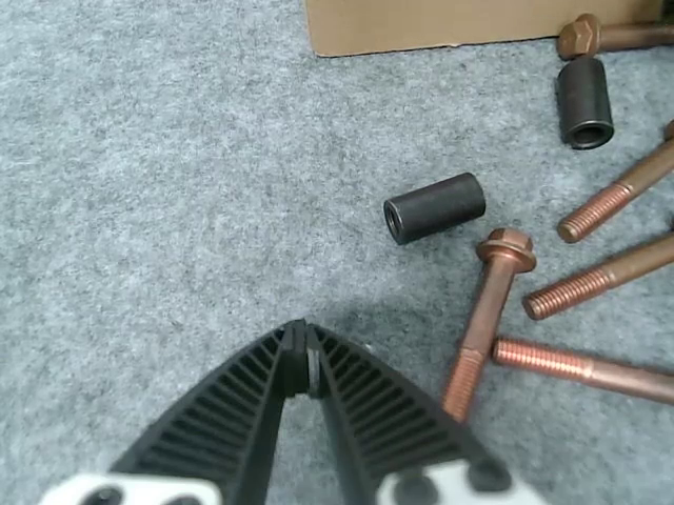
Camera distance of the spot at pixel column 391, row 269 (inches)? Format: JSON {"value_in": 7.1}
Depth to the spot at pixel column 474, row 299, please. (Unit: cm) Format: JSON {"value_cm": 16.6}
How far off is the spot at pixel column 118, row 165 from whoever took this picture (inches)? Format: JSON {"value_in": 8.1}
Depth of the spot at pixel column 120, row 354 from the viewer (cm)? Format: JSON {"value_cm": 17.1}
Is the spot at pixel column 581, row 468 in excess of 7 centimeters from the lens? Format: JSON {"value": true}
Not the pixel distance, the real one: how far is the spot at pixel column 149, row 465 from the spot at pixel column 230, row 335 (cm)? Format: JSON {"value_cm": 9.3}
